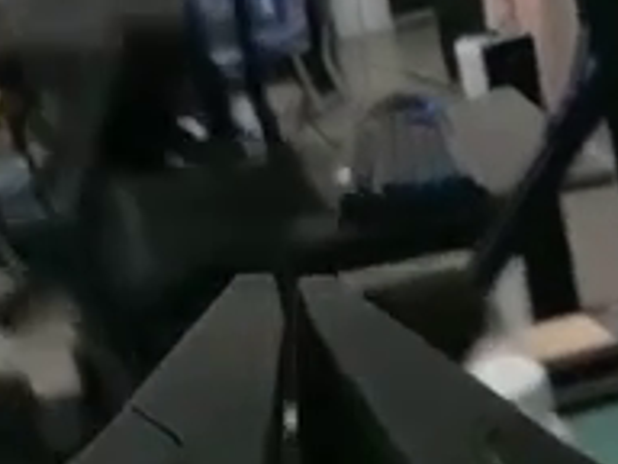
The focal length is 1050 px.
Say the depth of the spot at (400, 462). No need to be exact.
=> About 7 cm.
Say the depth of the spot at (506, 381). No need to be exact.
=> About 51 cm.
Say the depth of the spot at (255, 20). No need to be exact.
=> About 131 cm.
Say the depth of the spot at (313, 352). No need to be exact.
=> About 9 cm.
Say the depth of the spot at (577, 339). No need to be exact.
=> About 84 cm.
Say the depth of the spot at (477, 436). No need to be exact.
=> About 7 cm.
